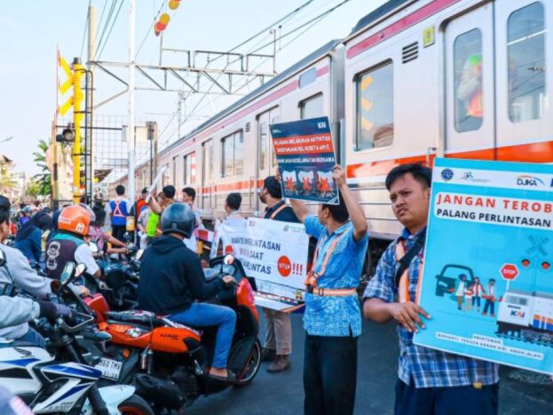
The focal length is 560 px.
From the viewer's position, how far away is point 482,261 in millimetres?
1980

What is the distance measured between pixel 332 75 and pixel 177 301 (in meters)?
4.16

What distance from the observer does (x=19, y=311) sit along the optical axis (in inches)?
96.4

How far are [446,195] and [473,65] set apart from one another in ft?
11.0

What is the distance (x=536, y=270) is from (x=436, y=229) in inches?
14.0

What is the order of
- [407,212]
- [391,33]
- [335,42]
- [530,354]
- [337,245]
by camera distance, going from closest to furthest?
[530,354] < [407,212] < [337,245] < [391,33] < [335,42]

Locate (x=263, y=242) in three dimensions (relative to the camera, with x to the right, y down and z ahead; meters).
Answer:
(-0.12, 0.31, 5.07)

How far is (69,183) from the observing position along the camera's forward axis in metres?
11.2

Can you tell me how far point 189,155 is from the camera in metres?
16.8

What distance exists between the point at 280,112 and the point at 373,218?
3.40 metres

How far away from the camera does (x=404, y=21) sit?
581 cm

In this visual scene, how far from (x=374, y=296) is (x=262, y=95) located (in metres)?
7.83

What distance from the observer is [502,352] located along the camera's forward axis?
1.94 m

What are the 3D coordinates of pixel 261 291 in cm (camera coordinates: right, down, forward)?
(-14, 75, 505)

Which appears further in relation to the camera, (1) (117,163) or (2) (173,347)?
(1) (117,163)

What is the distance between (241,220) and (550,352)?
3.76 m

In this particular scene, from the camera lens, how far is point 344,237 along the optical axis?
3.44 m

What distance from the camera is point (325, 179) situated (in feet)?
11.6

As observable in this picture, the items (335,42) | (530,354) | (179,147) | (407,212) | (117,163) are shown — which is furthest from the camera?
(117,163)

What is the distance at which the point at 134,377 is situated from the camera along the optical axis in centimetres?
362

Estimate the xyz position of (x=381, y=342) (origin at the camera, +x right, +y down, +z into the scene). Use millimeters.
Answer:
(1085, 1398, 5858)

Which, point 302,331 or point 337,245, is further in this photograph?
point 302,331

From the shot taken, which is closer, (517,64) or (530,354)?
(530,354)
